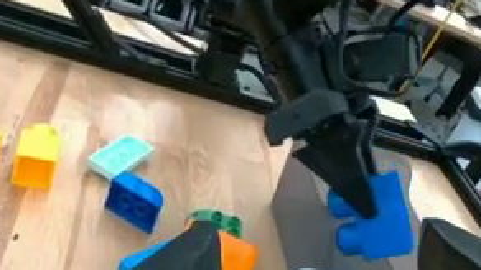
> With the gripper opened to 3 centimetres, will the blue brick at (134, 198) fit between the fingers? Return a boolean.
false
